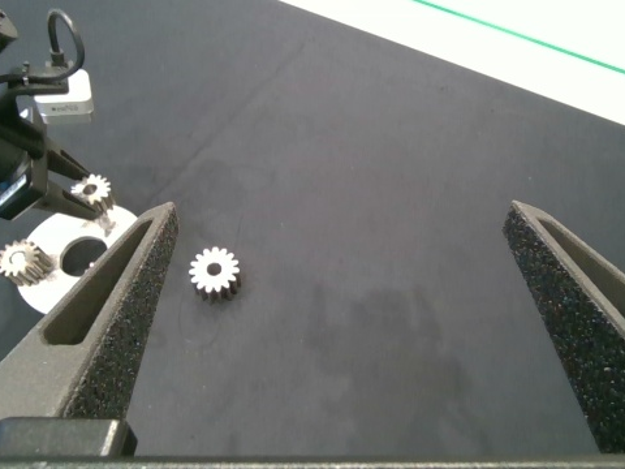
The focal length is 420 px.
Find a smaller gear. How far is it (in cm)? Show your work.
Location: (214, 272)
Endpoints: (211, 249), (218, 298)
Span in the image = sqrt((218 - 211)^2 + (298 - 249)^2) = 49 px
Actual span: about 5.2 cm
Depth = focal length * actual span / span in the image = 420 * 5.2 / 49 = 44.6 cm
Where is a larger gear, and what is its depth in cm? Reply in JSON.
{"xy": [93, 189], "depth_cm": 43.8}
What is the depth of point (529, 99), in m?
0.641
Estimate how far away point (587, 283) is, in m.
0.090
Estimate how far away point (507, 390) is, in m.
0.414
